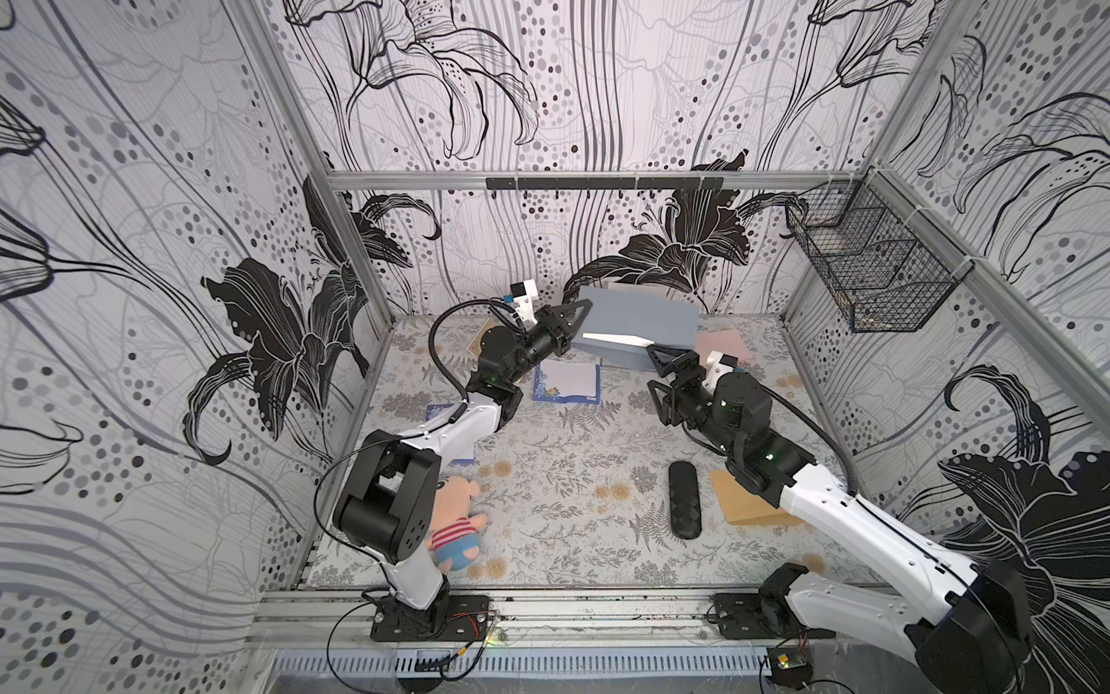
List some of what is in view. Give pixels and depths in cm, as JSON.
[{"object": "black wire basket", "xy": [873, 250], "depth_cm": 91.2}, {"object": "white slotted cable duct", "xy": [281, 659], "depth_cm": 72.1}, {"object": "black remote control", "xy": [683, 474], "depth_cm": 90.7}, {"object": "pig plush toy", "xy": [452, 541], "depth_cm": 78.1}]
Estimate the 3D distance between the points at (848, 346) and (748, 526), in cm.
51.5
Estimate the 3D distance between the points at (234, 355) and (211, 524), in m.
0.270
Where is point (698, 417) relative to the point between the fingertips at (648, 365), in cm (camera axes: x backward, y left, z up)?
11.4, -5.2, -7.5
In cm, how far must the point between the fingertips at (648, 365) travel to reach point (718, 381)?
18.6
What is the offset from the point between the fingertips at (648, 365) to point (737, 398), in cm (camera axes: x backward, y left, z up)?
19.8, -7.7, -3.7
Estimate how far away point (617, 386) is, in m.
1.079
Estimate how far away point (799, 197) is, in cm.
97.9
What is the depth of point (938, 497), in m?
0.772
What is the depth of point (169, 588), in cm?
60.6
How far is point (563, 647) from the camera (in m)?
0.725
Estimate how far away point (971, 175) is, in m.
0.712
